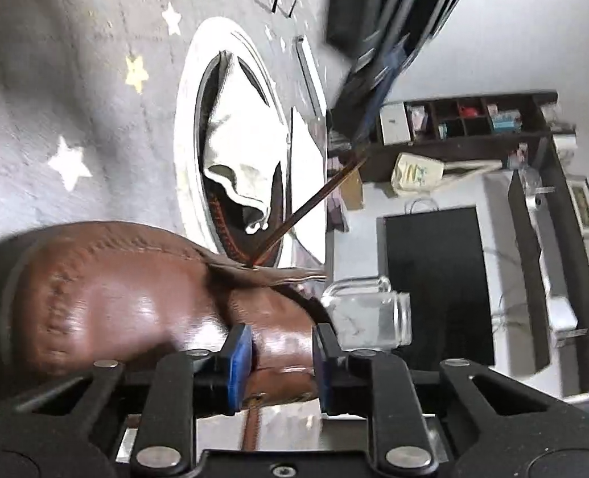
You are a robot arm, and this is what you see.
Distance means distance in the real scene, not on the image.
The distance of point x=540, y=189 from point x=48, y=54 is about 269 centimetres.
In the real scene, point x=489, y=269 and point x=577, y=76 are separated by 146 centimetres, point to point.
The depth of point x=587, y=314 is 185 centimetres.
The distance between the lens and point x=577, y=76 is 222 centimetres.
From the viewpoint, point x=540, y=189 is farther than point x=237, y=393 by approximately 219 centimetres.
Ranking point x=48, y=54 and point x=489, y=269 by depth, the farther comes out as point x=489, y=269.
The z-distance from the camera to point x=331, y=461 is 6 centimetres.
